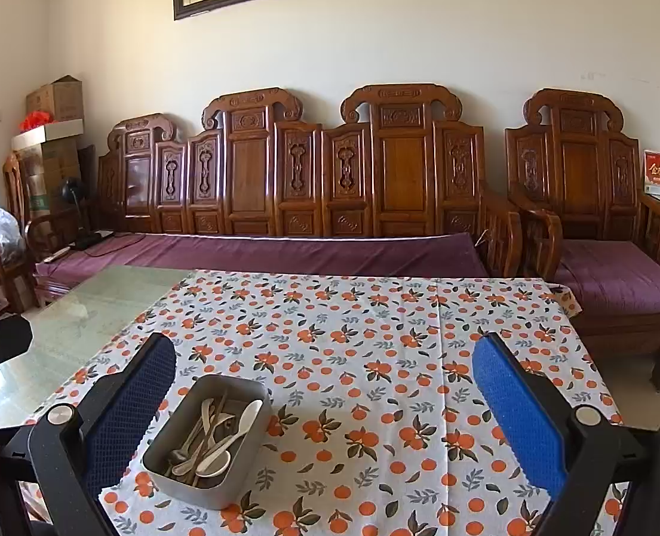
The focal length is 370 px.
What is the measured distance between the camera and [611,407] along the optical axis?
0.44 meters

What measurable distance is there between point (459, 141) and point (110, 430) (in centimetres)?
156.6

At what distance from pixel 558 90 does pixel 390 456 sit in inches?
61.77

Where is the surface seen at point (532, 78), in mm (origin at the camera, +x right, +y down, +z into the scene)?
(896, -805, 1273)

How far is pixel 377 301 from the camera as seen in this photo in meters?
0.85

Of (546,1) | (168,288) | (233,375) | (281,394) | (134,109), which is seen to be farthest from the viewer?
(134,109)

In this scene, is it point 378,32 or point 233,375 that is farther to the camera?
point 378,32

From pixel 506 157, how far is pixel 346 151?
2.293 feet

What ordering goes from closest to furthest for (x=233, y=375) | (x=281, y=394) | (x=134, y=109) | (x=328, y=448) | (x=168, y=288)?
(x=328, y=448) → (x=281, y=394) → (x=233, y=375) → (x=168, y=288) → (x=134, y=109)

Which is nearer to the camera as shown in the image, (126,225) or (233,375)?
(233,375)

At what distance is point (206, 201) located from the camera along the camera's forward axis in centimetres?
172.9

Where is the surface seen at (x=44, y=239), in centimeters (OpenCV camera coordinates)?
(-148.5, -11.1, 149.1)

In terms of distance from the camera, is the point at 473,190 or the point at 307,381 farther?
the point at 473,190

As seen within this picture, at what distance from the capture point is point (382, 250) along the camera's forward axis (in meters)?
1.40

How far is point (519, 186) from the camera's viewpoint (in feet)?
4.54

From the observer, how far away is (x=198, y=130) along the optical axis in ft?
5.64

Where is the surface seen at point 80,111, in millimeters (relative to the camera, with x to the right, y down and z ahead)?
(-1601, -963, 1802)

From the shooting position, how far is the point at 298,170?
1.59m

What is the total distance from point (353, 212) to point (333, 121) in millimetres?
426

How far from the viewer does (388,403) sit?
0.55m

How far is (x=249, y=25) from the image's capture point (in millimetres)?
1451

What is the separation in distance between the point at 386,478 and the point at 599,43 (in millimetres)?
1859

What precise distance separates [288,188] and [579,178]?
4.312 feet
